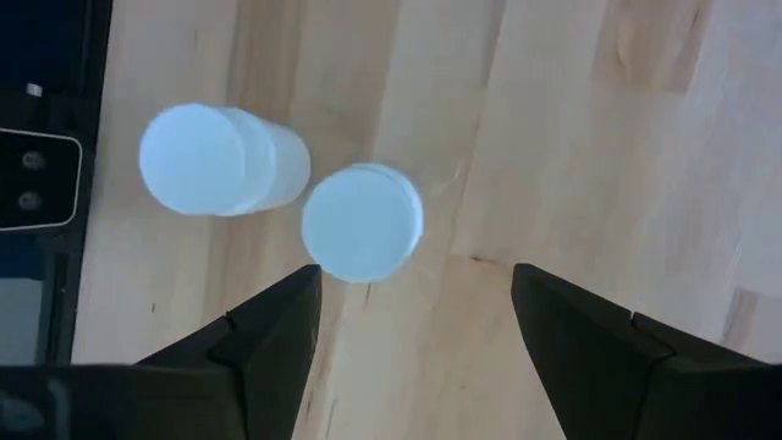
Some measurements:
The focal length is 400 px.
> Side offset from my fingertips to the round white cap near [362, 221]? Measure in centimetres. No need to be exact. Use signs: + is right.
-2
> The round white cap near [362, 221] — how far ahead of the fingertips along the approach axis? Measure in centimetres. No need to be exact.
2
